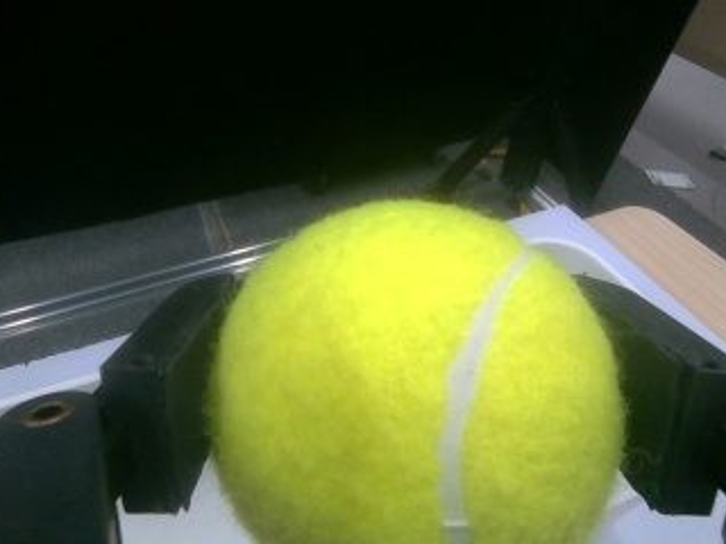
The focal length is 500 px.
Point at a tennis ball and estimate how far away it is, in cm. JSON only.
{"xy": [414, 406], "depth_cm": 6.1}
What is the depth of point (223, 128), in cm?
107.1
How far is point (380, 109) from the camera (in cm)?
120.4
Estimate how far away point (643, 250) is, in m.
0.39
